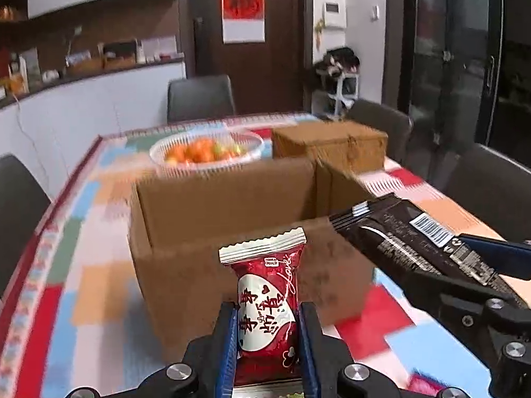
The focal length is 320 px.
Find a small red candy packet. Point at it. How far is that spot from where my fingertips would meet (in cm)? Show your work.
Where the fingertips would meet: at (266, 314), depth ≈ 13.1 cm
Small red candy packet: at (263, 265), depth ≈ 12.3 cm
Ahead = object depth - fingertip depth = 12.3 - 13.1 = -0.8 cm
Right of the fingertips ≈ -0.1 cm
Down from the fingertips ≈ -2.2 cm
Total distance = √(ahead² + right² + down²) = √((-0.8)² + (-0.1)² + (-2.2)²) = 2.3 cm
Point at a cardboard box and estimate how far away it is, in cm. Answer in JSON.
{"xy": [353, 147], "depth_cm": 68.9}
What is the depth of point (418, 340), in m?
0.333
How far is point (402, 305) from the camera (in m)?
0.382
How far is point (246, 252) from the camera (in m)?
0.126
